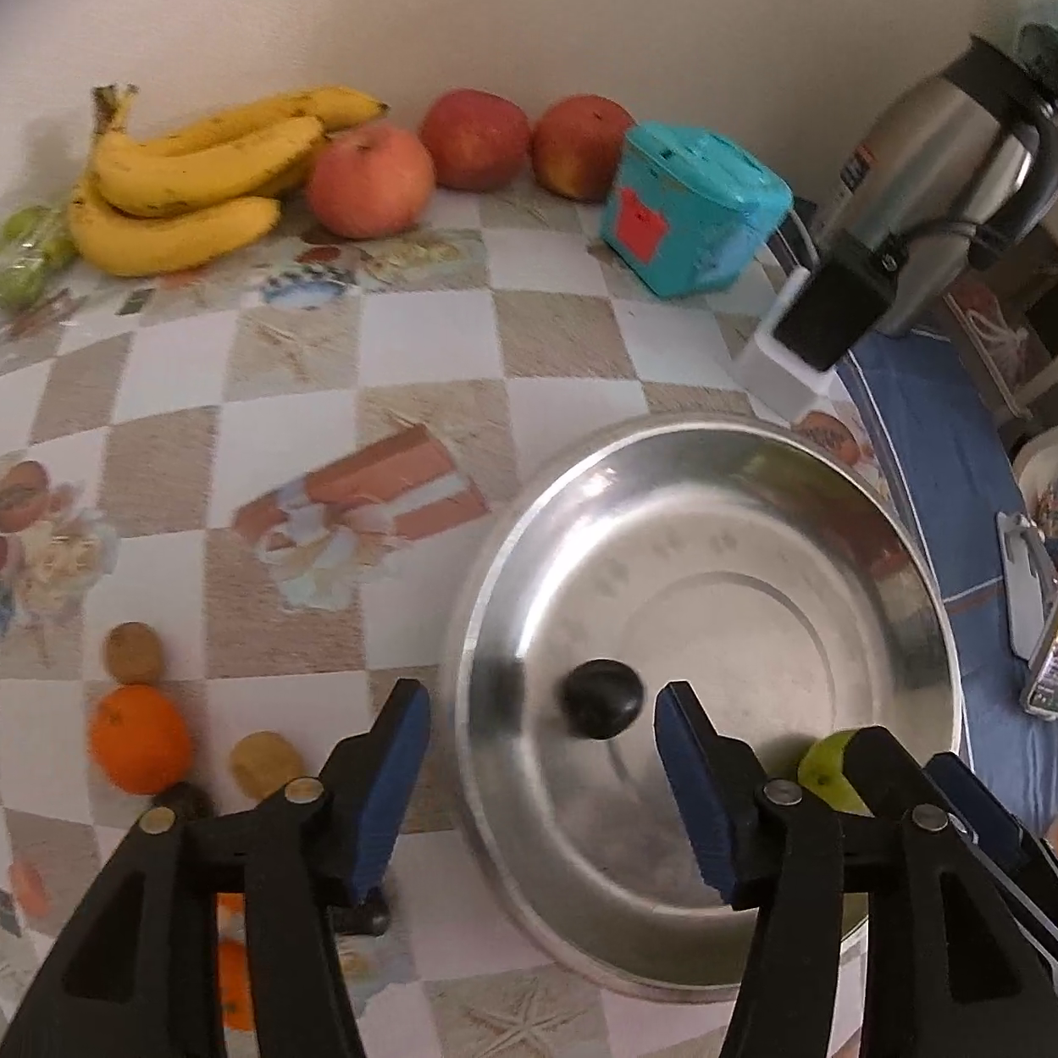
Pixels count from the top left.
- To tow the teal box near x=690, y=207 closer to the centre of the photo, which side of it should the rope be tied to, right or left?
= left
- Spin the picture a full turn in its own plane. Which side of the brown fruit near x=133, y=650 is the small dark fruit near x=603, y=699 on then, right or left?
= right
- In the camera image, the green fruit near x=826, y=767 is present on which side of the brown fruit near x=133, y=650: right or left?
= right
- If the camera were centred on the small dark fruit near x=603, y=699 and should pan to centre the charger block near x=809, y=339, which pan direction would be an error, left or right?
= left
